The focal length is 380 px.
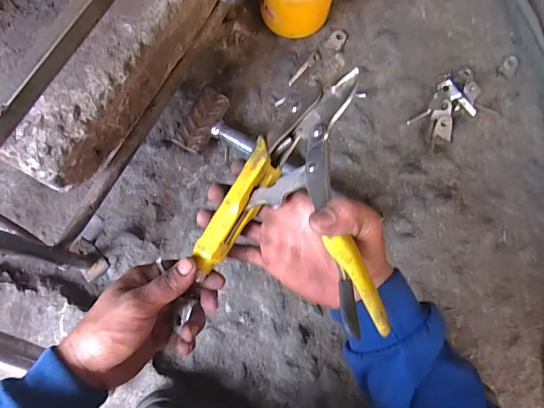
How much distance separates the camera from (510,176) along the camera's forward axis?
23.90 inches

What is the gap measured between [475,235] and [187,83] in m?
0.489

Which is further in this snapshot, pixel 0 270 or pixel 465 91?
pixel 465 91

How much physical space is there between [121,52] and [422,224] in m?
0.468

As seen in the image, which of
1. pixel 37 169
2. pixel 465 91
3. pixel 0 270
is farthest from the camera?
pixel 465 91

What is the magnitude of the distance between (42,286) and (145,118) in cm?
28.0

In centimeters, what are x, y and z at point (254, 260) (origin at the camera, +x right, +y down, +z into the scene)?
(-1.7, 5.0, 34.1)

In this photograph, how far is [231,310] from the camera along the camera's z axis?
560mm

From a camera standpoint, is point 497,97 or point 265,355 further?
point 497,97

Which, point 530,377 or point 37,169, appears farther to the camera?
point 530,377

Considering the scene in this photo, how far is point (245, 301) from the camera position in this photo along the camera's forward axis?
22.25 inches

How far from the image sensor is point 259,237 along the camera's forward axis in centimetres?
33.0

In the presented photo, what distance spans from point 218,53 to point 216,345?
448 millimetres

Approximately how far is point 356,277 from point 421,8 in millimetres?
548

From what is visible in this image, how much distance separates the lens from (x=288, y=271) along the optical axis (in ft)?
1.046

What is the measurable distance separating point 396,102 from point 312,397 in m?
0.454

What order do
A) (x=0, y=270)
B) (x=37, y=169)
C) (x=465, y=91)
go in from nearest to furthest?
(x=37, y=169) < (x=0, y=270) < (x=465, y=91)

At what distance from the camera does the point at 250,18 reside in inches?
24.49

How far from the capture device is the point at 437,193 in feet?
1.951

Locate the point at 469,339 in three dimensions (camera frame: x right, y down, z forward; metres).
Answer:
(0.276, 0.191, 0.565)

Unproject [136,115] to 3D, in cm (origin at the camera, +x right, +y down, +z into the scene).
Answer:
(-16.5, -10.8, 45.4)

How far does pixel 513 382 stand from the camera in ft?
1.841

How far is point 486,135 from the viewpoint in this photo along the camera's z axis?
23.95 inches
